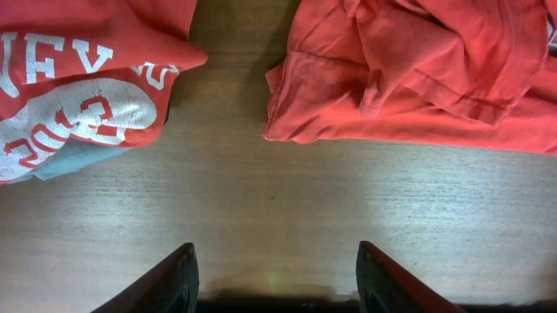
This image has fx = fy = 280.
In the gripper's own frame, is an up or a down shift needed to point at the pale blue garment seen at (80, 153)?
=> down
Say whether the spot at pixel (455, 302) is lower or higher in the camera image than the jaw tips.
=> lower
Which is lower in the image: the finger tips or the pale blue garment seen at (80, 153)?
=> the finger tips
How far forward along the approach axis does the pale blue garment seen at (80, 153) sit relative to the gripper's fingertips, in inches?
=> 5.2
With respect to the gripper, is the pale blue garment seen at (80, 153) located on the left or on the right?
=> left
